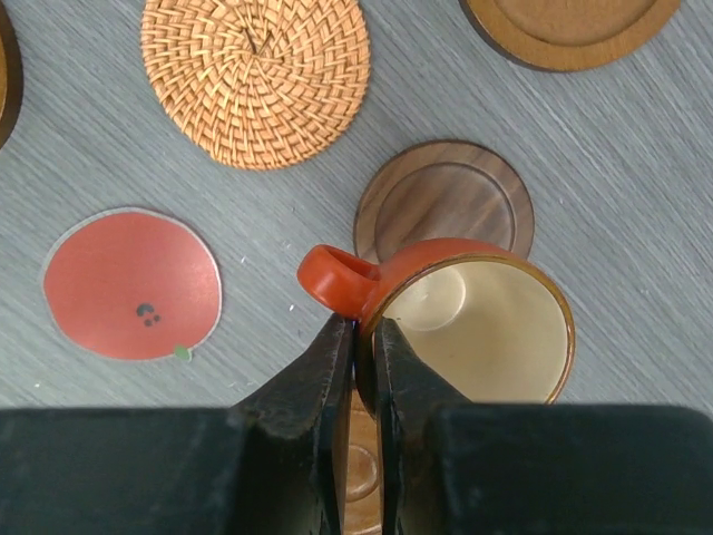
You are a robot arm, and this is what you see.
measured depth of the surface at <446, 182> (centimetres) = 23
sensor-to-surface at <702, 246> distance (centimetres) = 25
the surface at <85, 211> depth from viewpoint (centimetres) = 23
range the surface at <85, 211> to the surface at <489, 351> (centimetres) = 20
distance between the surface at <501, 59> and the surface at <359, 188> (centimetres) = 9
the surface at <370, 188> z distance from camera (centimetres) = 23
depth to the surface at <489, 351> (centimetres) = 15
